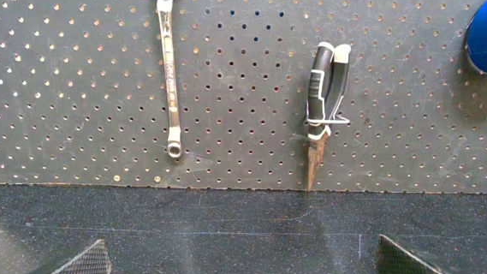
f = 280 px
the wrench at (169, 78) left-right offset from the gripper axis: Left 8.6 cm.
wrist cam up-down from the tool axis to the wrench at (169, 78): Up 1.1 cm.
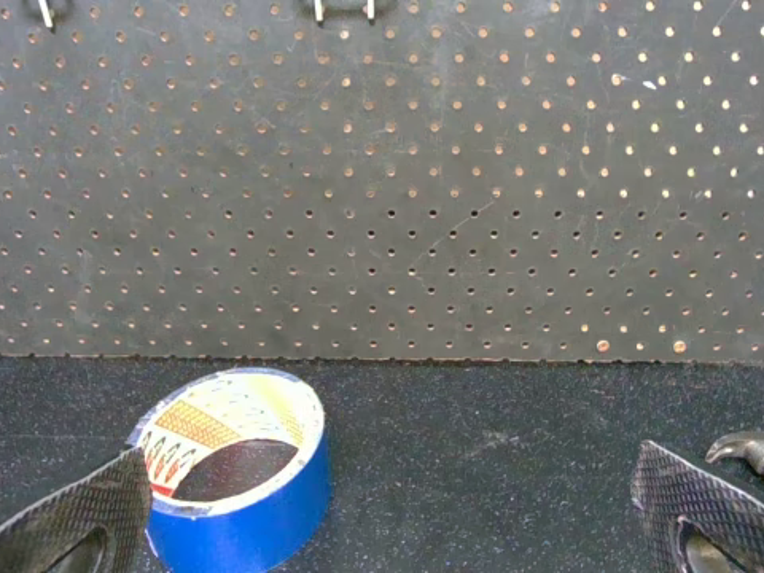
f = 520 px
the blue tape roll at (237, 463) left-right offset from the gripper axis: Left 8.8 cm.
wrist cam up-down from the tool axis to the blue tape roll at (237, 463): Down 14.6 cm.
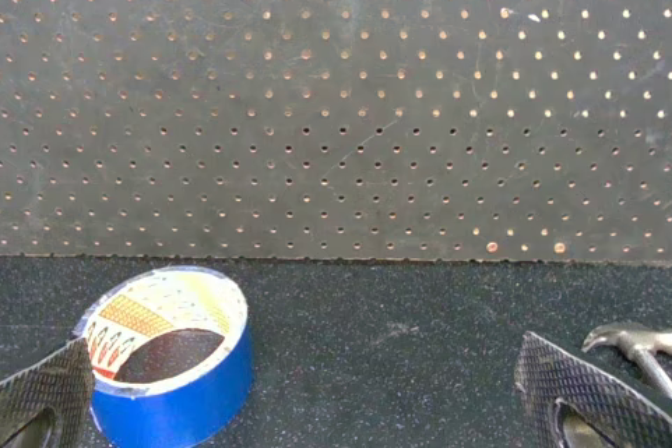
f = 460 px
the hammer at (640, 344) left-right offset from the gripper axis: Right 19.7 cm.
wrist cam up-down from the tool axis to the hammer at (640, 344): Down 12.9 cm.
